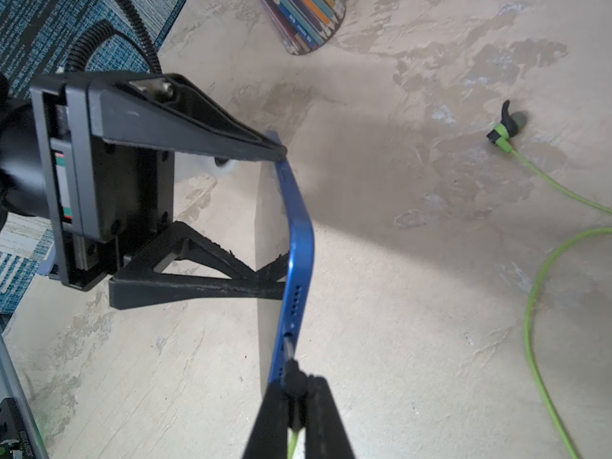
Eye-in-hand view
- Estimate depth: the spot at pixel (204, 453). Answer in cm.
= 27.8
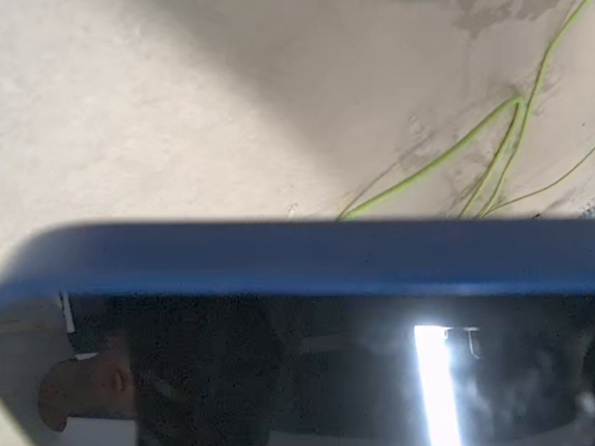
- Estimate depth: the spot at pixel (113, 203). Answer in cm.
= 14.7
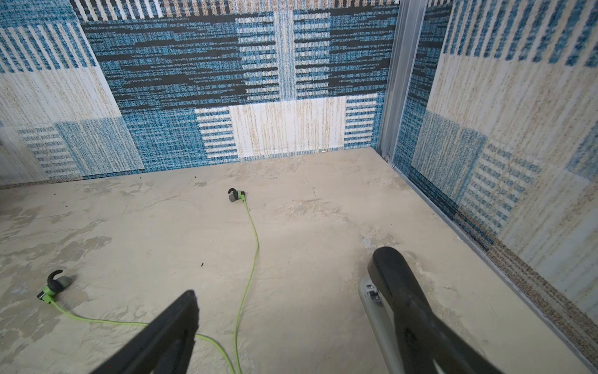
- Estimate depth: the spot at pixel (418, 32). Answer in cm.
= 36.0
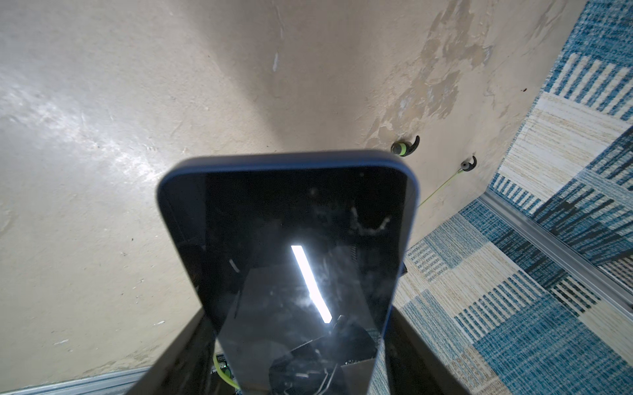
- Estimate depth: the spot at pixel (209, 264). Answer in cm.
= 7.0
